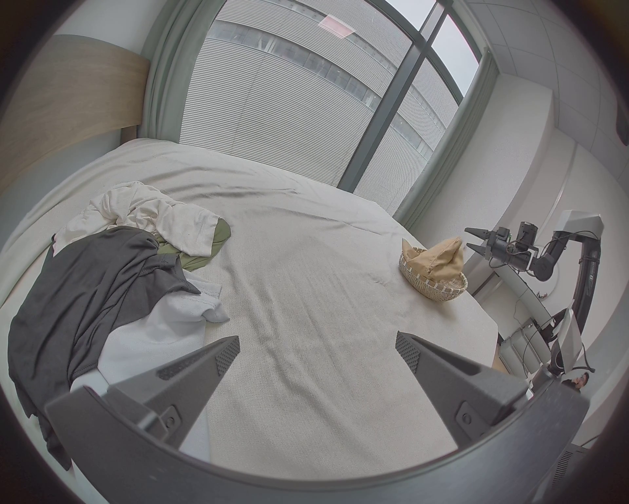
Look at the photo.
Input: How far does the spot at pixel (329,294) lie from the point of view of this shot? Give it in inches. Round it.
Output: 14 inches.
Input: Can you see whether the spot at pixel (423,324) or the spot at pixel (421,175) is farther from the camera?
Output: The spot at pixel (421,175).
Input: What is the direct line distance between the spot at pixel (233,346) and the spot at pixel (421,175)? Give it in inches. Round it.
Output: 80 inches.
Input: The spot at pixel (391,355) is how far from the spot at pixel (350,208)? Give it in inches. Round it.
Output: 32 inches.
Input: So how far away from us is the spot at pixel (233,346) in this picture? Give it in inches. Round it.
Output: 3 inches.
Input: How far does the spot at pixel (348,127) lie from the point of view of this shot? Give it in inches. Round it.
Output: 46 inches.
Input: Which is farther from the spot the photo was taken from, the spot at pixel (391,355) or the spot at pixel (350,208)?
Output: The spot at pixel (350,208).
